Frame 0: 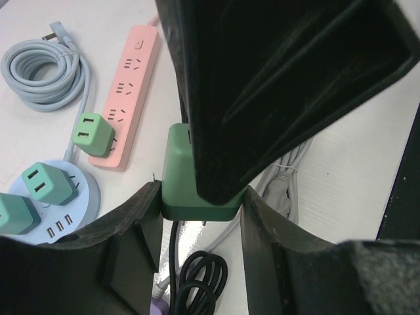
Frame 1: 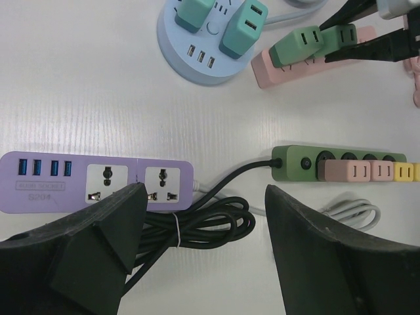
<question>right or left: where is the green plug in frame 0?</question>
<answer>left</answer>
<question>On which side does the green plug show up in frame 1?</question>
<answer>right</answer>
